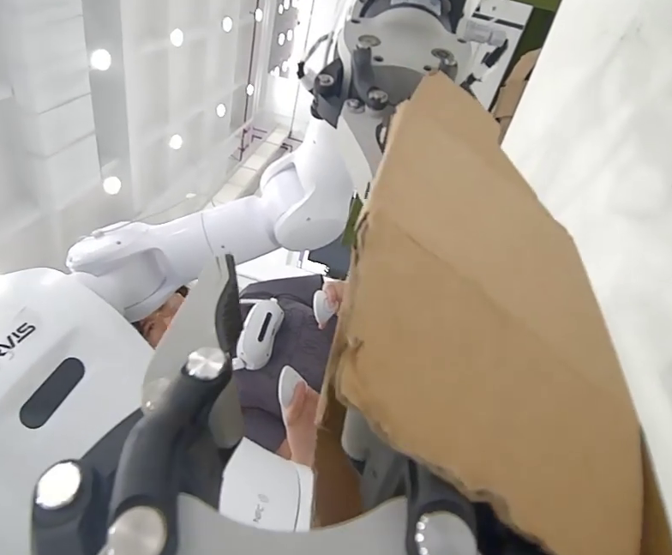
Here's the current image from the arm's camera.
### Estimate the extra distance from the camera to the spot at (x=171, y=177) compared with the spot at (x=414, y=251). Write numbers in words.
Six hundred nine centimetres.

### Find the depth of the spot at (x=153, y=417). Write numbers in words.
Seven centimetres.

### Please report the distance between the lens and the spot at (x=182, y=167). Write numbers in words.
Six hundred thirty-four centimetres.

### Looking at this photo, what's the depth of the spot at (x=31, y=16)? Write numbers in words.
Three hundred fifty-three centimetres.

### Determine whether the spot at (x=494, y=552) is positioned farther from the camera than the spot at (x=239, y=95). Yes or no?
No.

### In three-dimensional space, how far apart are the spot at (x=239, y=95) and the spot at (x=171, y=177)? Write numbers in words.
Two hundred fifteen centimetres.

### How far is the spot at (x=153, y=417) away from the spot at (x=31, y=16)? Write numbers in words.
Five hundred twenty-six centimetres.

